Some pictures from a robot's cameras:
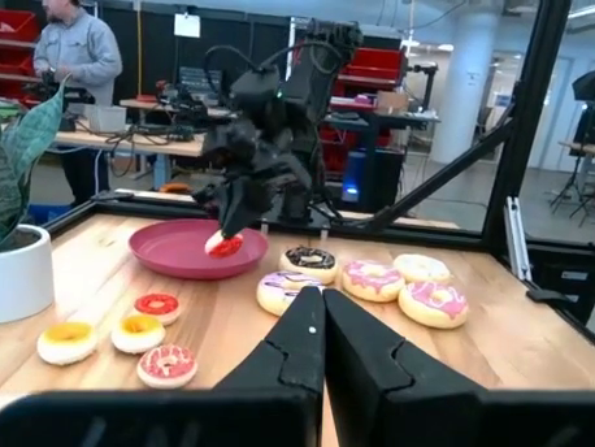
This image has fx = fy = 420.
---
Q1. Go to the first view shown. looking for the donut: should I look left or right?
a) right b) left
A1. b

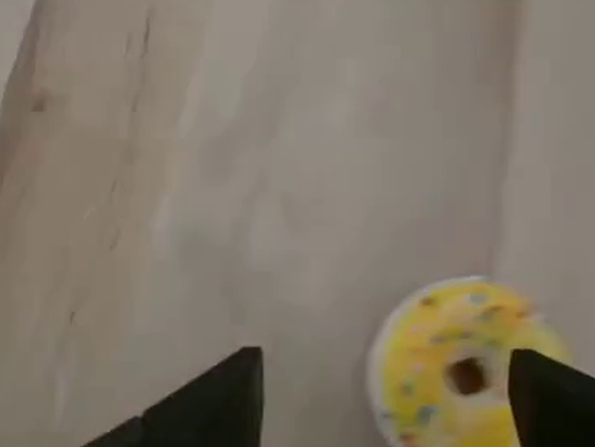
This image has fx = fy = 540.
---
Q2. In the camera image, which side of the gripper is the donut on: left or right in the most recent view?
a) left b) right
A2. b

